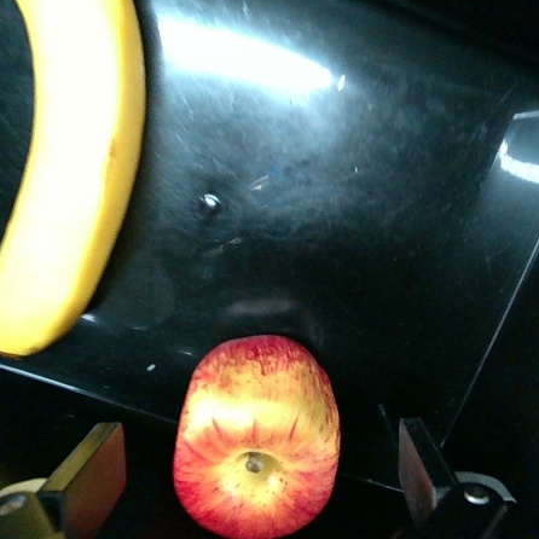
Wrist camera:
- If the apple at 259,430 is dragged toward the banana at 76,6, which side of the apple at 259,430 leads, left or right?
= left
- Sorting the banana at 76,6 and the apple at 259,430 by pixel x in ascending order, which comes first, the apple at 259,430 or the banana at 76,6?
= the banana
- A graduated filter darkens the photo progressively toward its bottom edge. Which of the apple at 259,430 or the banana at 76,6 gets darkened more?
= the apple
